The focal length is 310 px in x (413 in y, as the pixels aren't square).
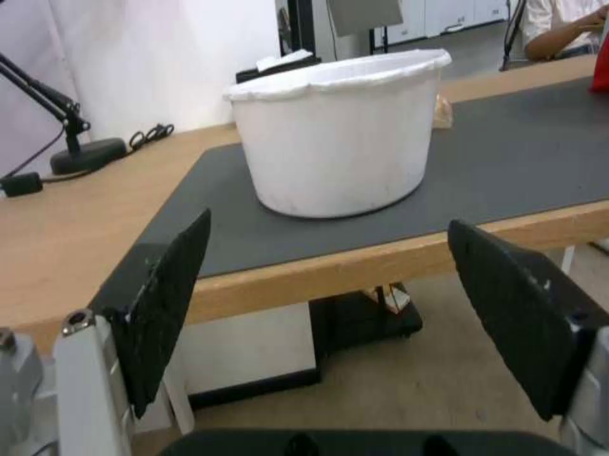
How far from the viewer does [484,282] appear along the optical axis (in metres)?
0.104

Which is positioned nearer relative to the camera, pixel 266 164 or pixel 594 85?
pixel 266 164

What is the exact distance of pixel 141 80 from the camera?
2.617ft

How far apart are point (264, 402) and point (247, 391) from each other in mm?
73

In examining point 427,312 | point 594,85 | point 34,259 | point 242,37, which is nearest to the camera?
point 34,259

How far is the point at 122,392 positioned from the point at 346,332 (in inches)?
49.06

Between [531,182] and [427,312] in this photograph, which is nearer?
[531,182]

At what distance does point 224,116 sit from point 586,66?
0.879 m

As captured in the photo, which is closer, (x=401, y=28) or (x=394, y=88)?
(x=394, y=88)

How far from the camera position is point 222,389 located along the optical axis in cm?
115.5

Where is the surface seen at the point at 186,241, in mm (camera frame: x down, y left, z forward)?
(3, 42, 110)

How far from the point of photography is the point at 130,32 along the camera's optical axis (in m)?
0.765

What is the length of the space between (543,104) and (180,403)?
118.0 cm

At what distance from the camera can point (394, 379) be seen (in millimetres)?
1158

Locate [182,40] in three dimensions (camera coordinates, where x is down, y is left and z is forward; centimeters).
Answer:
(-36.3, 30.9, 77.9)

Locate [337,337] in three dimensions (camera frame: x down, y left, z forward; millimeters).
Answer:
(328, -137, 1266)

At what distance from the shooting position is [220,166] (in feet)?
1.655

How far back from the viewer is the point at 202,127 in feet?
2.755

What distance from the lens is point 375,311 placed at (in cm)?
133.1

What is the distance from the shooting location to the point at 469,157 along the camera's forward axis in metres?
0.375

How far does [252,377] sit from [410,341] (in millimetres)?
651

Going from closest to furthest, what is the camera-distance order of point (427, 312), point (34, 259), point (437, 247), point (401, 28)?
point (437, 247) < point (34, 259) < point (427, 312) < point (401, 28)

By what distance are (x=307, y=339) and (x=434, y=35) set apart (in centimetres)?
266.5
